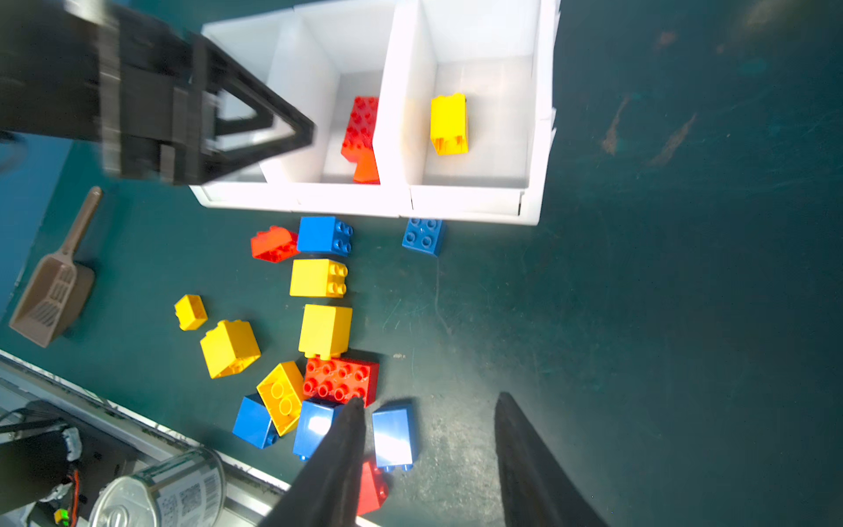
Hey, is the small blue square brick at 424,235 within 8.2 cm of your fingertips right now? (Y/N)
N
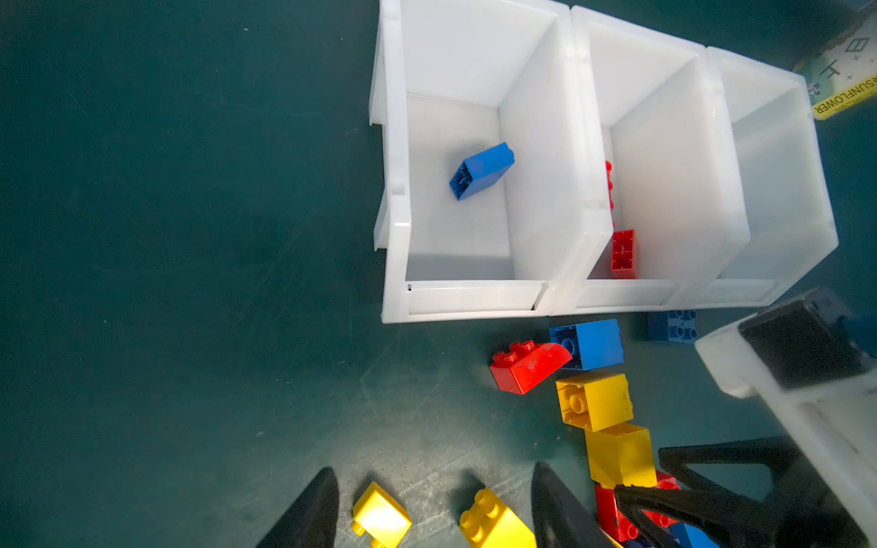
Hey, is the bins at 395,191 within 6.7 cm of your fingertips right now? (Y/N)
N
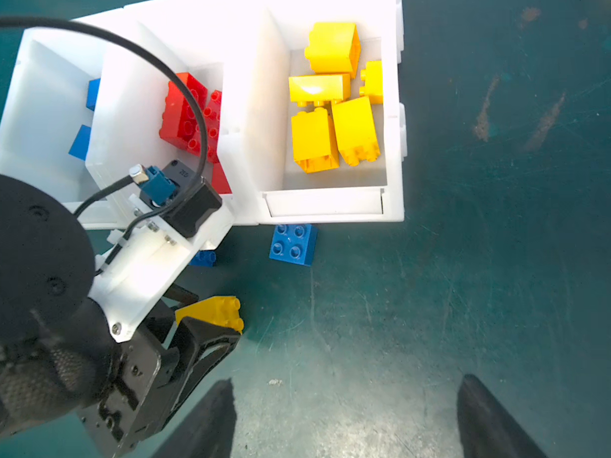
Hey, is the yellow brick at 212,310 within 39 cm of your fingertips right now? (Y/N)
Y
